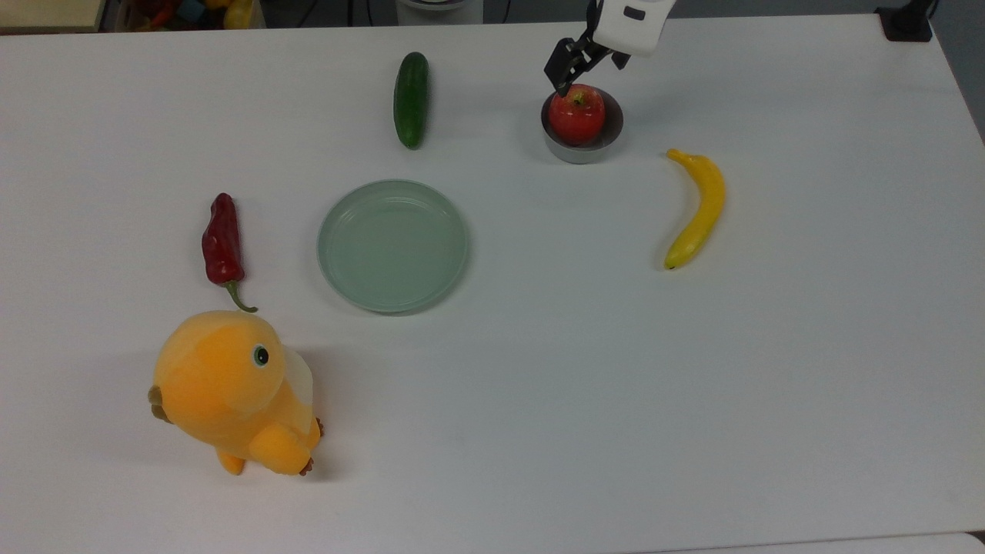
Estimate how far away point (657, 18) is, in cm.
68.3
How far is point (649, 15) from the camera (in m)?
0.68
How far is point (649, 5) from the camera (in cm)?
68.1
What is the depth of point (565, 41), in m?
0.78
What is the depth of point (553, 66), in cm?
82.2
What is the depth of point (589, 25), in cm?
77.0
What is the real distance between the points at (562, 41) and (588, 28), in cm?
3.1
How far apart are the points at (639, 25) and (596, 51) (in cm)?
12.5
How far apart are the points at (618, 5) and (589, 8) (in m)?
0.09
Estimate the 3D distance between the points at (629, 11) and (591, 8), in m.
0.09
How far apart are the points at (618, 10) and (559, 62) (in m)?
0.13
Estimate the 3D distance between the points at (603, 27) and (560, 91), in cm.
18.8
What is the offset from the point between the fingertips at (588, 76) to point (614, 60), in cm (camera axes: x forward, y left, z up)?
1.0, -3.6, 2.4
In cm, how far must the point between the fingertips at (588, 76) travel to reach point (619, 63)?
4.5
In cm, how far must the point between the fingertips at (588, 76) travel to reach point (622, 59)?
4.8
